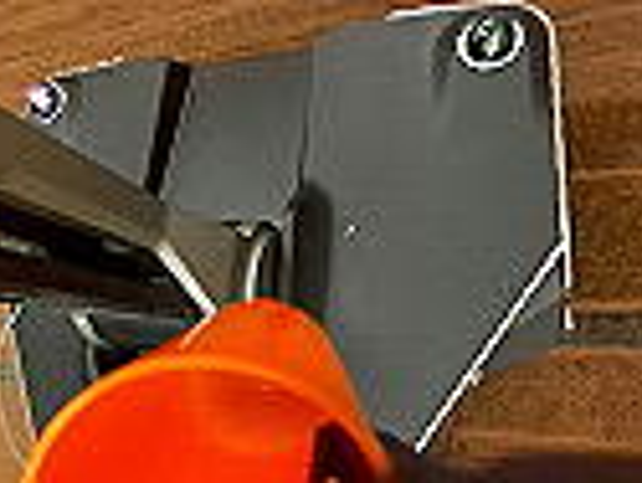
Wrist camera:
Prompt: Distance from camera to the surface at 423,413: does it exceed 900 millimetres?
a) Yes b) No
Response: b)

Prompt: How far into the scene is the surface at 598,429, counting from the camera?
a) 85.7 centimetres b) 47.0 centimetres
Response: b)

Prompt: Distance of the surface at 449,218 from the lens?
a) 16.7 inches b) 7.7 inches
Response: a)

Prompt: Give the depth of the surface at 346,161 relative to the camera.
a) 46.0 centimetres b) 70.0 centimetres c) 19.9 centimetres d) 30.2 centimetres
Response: a)

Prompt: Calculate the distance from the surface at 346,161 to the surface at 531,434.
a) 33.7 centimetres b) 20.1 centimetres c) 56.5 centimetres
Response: a)

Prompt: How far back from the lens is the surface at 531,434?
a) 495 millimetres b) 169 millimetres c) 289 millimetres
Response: a)

